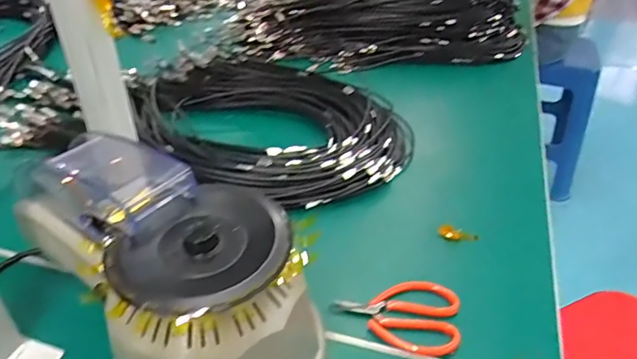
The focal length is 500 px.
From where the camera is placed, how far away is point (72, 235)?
398 millimetres

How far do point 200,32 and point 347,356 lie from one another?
79.5 cm

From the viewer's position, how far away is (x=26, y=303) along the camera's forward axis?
474 millimetres

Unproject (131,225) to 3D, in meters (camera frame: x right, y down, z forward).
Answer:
(-0.120, 0.030, 0.328)

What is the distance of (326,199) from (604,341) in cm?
49.4

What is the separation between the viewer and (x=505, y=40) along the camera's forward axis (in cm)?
98.1

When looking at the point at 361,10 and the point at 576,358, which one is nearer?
the point at 576,358

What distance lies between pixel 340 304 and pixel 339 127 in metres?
0.295

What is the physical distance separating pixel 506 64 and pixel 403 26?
0.207 metres

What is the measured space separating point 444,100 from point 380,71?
0.130 m

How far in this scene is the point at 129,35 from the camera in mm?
1002

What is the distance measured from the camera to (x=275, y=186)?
0.576 metres

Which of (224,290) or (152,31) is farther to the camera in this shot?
(152,31)

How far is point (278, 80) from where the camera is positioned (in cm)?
79.5

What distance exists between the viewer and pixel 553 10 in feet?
4.797

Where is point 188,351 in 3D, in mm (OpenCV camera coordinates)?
(-78, 103, 303)

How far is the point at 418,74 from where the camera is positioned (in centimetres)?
92.8

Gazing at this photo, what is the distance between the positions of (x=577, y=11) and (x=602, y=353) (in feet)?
3.972

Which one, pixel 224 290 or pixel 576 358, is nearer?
pixel 224 290

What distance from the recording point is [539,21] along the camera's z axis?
151.3 cm

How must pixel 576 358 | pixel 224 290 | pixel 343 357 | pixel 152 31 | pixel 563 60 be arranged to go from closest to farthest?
1. pixel 224 290
2. pixel 343 357
3. pixel 576 358
4. pixel 152 31
5. pixel 563 60

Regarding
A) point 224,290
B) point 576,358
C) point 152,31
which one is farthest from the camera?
point 152,31

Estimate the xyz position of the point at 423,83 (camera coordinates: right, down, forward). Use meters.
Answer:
(0.194, -0.177, 0.931)
